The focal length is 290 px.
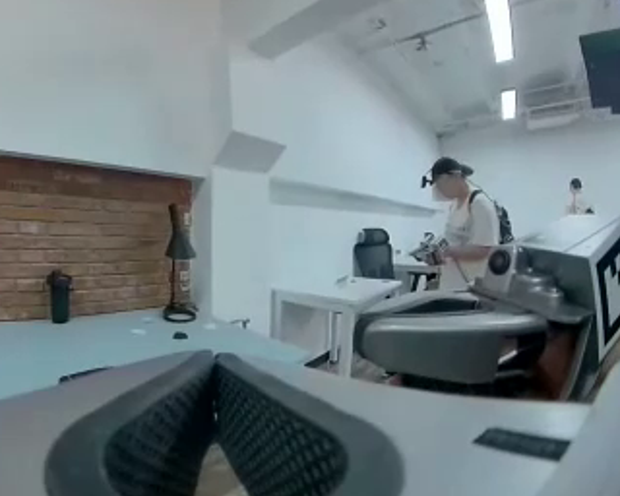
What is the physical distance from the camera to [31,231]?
0.803m

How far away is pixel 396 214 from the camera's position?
4.082 meters

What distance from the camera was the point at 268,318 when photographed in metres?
1.684

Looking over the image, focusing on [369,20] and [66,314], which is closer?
[66,314]

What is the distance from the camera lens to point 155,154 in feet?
3.681

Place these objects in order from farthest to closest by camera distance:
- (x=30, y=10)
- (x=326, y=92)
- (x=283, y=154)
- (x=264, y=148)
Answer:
(x=326, y=92) > (x=283, y=154) > (x=264, y=148) > (x=30, y=10)

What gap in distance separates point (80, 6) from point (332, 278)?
2.656 meters

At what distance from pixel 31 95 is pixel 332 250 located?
246.1 centimetres

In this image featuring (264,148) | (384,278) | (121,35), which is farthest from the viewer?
(384,278)

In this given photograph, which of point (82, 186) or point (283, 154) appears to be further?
point (283, 154)

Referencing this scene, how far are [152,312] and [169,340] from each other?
14.16 inches

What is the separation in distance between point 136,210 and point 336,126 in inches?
73.69

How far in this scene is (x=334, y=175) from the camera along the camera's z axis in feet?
7.870

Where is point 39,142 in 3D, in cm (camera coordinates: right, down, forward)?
(-95.2, -36.4, 70.4)

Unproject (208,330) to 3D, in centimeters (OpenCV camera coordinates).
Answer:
(-38.2, 33.5, 109.7)

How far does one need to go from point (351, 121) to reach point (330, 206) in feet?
2.821

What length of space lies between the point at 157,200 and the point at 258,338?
32.13 inches

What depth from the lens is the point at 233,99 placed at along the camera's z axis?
1227 mm

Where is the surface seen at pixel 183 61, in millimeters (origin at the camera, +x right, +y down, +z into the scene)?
(-599, -957, 1195)

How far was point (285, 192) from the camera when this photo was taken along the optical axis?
2.147 metres

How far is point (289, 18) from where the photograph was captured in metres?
1.131

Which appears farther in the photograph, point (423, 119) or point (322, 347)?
point (423, 119)

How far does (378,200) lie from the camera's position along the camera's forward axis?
3.277 metres
